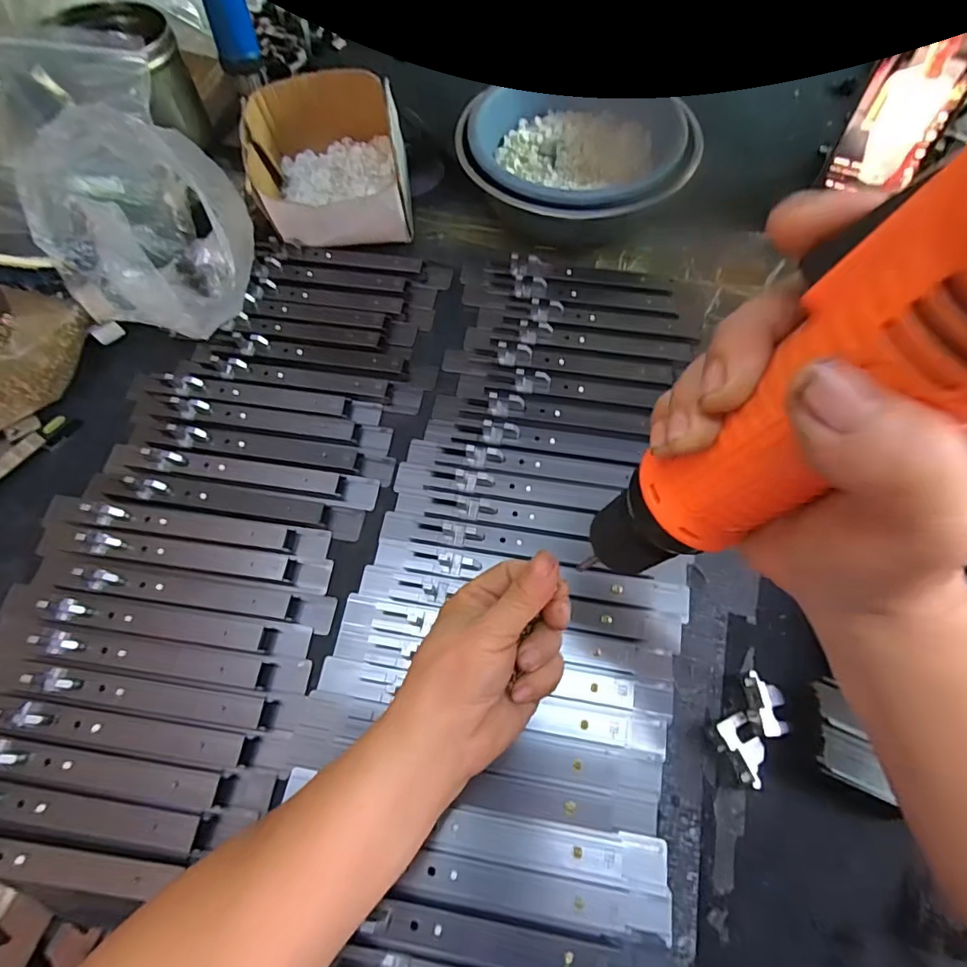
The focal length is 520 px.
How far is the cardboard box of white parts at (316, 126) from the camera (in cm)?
49.7
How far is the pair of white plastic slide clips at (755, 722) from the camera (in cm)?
31.6
